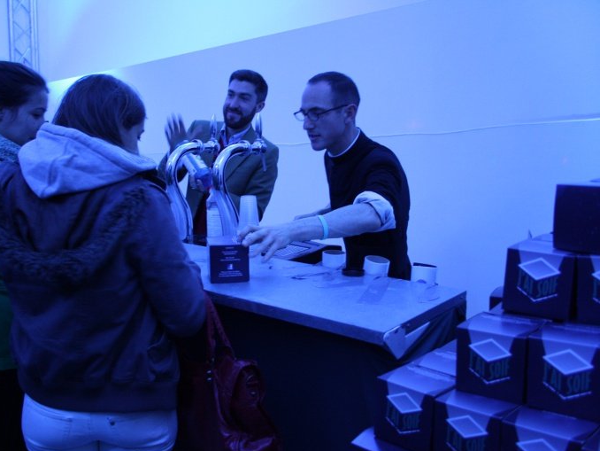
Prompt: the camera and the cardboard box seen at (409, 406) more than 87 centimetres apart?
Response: yes

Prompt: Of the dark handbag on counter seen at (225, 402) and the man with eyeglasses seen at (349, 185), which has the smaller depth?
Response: I'd say the dark handbag on counter.

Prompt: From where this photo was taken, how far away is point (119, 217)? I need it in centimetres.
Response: Around 150.0 centimetres.

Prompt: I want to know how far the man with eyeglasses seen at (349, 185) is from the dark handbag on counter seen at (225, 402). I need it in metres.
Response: I'd say 1.184 metres.

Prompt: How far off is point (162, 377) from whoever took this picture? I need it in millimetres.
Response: Roughly 1621 millimetres from the viewpoint.

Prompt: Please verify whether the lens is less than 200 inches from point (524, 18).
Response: yes

